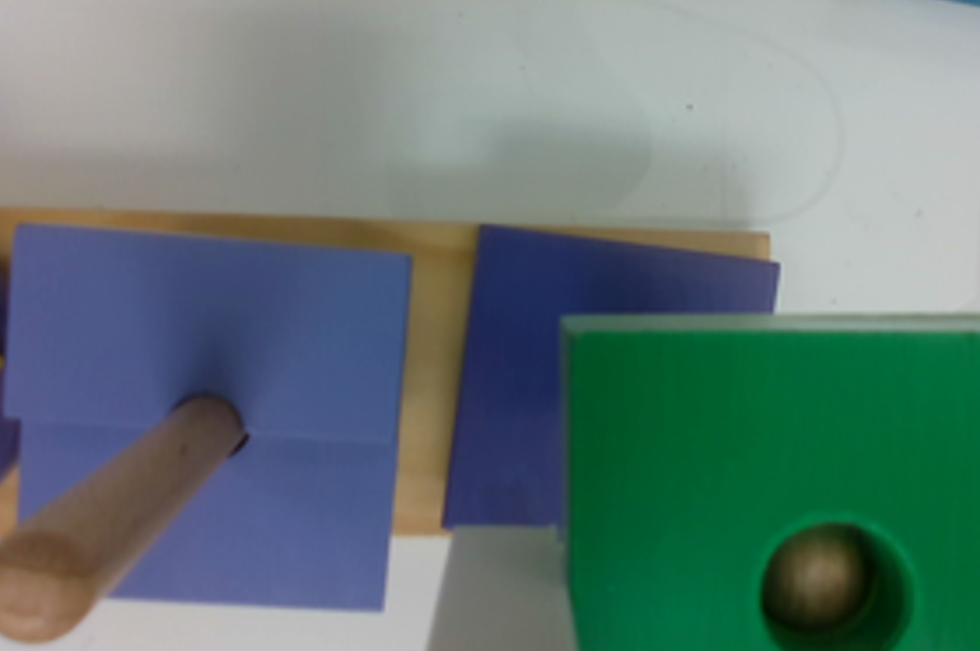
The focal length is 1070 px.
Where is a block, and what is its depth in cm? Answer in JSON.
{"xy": [537, 278], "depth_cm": 27.7}
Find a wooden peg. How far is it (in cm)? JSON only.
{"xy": [47, 572], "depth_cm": 12.2}
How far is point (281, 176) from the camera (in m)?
0.304
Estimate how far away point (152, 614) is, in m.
0.305
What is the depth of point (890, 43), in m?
0.317
